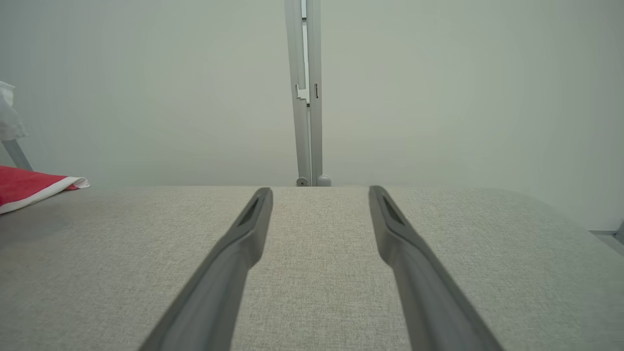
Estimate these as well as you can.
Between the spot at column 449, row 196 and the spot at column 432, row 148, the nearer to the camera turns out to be the spot at column 449, row 196.
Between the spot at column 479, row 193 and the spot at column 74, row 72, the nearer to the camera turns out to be the spot at column 479, row 193.
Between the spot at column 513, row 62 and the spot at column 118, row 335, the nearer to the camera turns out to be the spot at column 118, row 335.
